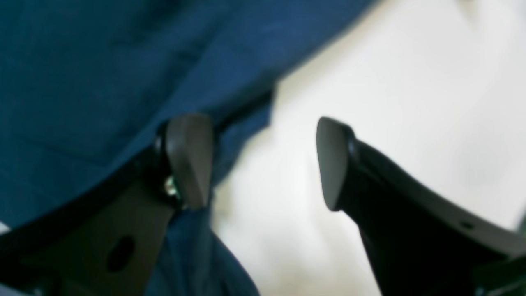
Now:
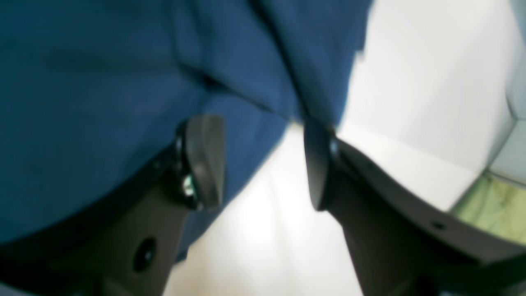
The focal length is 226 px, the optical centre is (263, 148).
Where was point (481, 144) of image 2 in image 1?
out of view
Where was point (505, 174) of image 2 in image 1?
out of view
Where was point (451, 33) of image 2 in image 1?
out of view
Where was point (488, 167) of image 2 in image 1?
out of view
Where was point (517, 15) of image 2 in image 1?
out of view
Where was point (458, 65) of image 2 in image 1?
out of view
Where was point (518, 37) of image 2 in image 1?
out of view
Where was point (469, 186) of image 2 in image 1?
out of view
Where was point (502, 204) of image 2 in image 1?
out of view
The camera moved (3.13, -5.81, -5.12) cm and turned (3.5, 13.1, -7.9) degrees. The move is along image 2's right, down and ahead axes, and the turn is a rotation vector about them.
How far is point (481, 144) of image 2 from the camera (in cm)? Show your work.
In image 1: out of view, so can't triangulate
Depth by eye ≈ 33.1 cm
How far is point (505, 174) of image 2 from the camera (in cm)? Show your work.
In image 1: out of view, so can't triangulate
Depth by eye ≈ 33.2 cm
